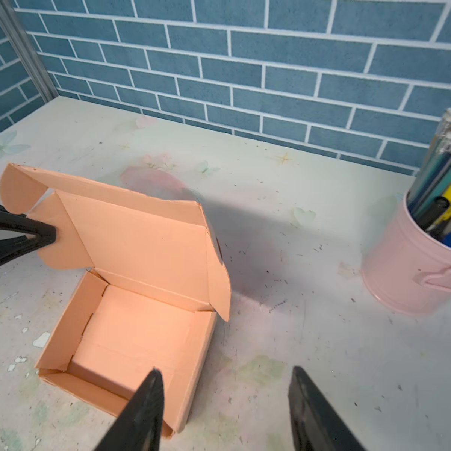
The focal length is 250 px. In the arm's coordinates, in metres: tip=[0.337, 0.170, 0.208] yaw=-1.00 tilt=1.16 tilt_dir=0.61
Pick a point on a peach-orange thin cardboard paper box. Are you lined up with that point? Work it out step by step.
Peach-orange thin cardboard paper box: pixel (136, 321)
Where the gripper would land if lowered vertically: (235, 431)
Gap right in the image ≈ -0.114 m
Gap up in the image ≈ 0.100 m
Image right, in the arm's axes = (cos(yaw), sin(yaw)) = (cos(-1.00), sin(-1.00)) = (0.540, -0.841)
Image up, in the arm's axes = (-sin(yaw), cos(yaw)) = (0.841, 0.540)
Move = gap right × image right + gap up × image up = -0.114 × (0.540, -0.841) + 0.100 × (0.841, 0.540) = (0.023, 0.150) m
New position = tip + move = (0.337, 0.170) + (0.023, 0.150) = (0.360, 0.320) m
Length of the move = √(0.023² + 0.150²) = 0.152 m
Lined up (within 0.02 m)? 0.152 ≥ 0.02, so no
